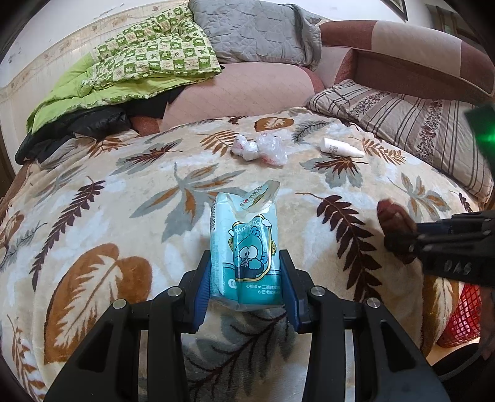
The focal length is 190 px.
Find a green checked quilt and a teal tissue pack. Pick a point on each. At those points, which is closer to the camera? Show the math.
Green checked quilt: at (162, 53), depth ~ 40.6 cm
Teal tissue pack: at (244, 281), depth ~ 9.9 cm
Compare the depths: 9.9 < 40.6
Answer: teal tissue pack
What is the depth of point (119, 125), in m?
0.426
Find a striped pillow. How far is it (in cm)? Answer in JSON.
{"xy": [382, 113], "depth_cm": 45.6}
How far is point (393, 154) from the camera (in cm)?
35.8
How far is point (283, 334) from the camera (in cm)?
11.0
